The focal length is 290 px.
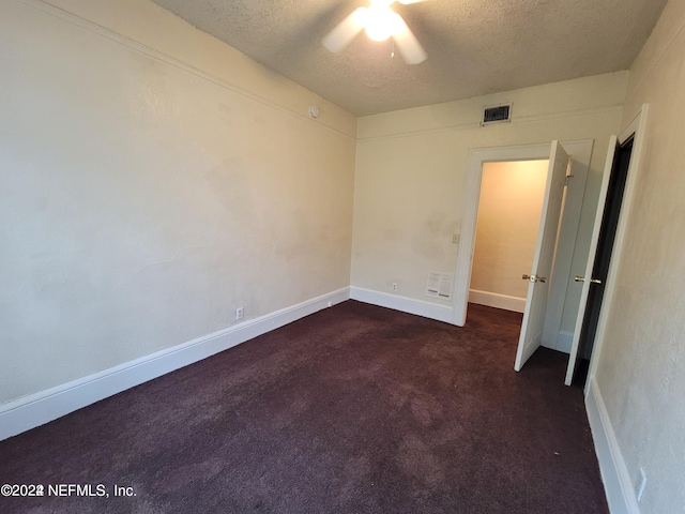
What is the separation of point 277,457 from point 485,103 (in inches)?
152

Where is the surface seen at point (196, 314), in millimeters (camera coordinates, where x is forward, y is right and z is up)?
(2615, -1306, -512)

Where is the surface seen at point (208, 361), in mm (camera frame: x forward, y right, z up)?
(2666, -1224, -951)

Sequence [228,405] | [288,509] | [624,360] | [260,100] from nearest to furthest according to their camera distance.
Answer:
[288,509] → [624,360] → [228,405] → [260,100]

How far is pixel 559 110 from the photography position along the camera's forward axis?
2951mm

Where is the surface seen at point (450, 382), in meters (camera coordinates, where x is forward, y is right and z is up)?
(2.49, 0.92, -1.07)

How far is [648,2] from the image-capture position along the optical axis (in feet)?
5.80

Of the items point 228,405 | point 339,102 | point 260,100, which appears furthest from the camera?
point 339,102

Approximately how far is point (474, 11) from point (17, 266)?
322 cm

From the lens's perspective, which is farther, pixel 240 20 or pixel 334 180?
pixel 334 180

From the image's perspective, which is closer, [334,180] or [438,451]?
[438,451]

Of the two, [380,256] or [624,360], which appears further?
[380,256]

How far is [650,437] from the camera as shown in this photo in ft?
4.01

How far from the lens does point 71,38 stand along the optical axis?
174cm

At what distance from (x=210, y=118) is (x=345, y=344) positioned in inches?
97.5

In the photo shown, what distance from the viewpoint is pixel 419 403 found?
2.21 meters

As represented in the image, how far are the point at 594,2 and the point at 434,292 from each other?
2.94m

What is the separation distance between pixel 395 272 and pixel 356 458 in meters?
2.77

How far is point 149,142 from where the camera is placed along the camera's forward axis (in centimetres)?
213

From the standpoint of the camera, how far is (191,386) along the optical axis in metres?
2.30

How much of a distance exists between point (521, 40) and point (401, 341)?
286cm

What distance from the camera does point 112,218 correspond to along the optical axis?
2020 mm

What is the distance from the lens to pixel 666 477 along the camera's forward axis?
3.46ft
